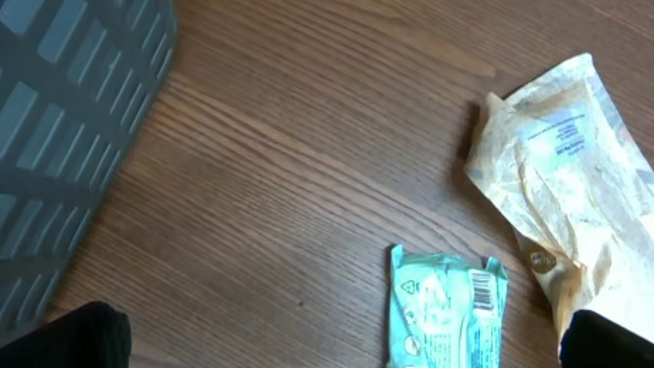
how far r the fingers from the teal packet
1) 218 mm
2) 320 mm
1
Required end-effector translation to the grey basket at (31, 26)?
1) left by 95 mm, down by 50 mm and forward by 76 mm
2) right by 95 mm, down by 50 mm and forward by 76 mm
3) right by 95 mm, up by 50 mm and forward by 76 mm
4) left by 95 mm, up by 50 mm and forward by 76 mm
4
